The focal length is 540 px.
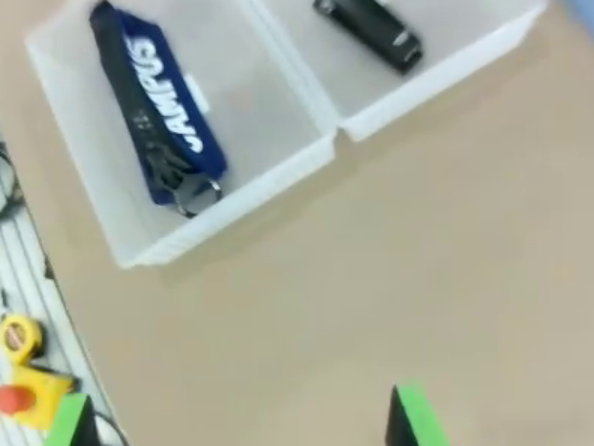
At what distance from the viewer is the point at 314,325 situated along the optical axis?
468 millimetres

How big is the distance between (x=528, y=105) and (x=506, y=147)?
0.156 ft

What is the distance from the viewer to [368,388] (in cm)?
44.7

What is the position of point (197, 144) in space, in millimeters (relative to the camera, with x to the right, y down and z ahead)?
(-90, -72, 488)

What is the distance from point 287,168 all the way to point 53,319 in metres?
0.441

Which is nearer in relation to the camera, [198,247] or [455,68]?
[455,68]

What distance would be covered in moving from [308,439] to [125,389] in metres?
0.185

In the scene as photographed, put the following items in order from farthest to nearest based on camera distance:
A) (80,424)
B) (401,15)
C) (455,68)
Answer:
(401,15) → (455,68) → (80,424)

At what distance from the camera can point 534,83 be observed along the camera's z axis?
18.24 inches

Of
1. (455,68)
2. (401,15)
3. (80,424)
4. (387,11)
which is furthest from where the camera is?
(401,15)

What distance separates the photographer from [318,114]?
1.476 ft

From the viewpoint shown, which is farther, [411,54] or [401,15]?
[401,15]

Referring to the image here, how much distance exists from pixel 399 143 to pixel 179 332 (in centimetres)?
26.6

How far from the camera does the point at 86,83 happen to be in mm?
566

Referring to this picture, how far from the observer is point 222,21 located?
21.41 inches

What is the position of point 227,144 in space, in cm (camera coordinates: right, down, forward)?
(-6.6, -7.5, 51.6)

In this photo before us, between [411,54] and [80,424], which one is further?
[411,54]

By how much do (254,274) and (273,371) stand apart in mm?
89

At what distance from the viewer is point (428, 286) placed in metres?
0.453

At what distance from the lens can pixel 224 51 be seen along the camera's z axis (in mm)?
537

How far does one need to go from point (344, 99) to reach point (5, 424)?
2.063 ft

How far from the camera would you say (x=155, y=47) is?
53.2cm

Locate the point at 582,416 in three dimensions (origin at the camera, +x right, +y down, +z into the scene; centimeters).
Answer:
(24.7, 15.9, 40.1)
